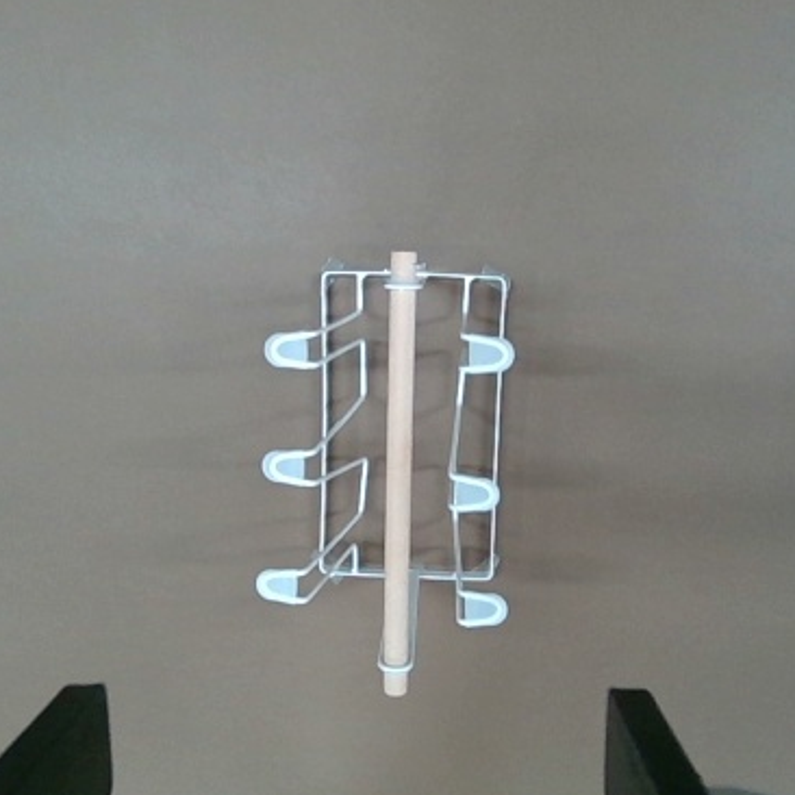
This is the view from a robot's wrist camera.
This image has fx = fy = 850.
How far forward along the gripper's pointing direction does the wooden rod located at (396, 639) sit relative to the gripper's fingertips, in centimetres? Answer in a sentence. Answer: The remaining forward travel before the fingers are even with the wooden rod located at (396, 639) is 30.3 cm.
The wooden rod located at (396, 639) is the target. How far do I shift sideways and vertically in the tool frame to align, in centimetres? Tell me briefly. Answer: It's 0.2 cm right and 8.8 cm down.
